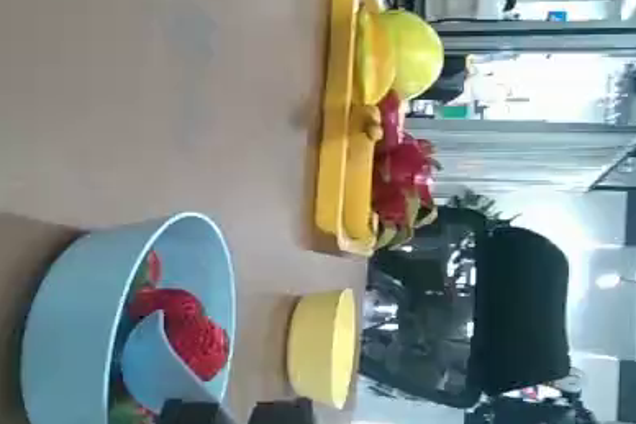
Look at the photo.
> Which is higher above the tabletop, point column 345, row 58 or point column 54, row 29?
Point column 345, row 58
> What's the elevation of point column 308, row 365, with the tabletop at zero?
Roughly 3 cm
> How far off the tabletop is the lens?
Roughly 16 cm
